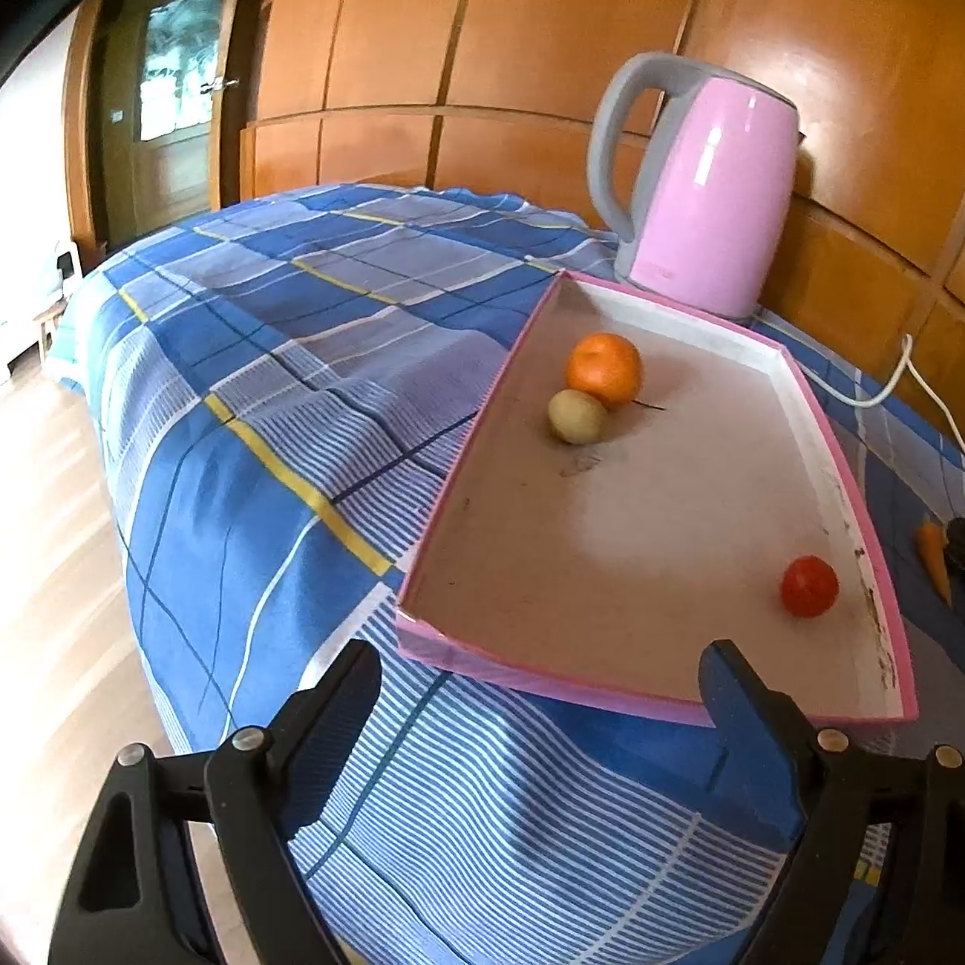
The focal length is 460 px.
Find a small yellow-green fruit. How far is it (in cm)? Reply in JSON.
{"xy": [577, 416], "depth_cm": 20.1}
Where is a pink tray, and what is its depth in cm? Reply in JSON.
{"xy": [467, 451], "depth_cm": 16.1}
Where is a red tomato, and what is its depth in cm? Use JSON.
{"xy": [807, 587], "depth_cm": 15.9}
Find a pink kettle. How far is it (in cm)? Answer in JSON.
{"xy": [707, 192], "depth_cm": 28.2}
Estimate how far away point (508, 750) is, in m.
0.124
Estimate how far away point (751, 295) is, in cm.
35.5
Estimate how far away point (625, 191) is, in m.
0.484
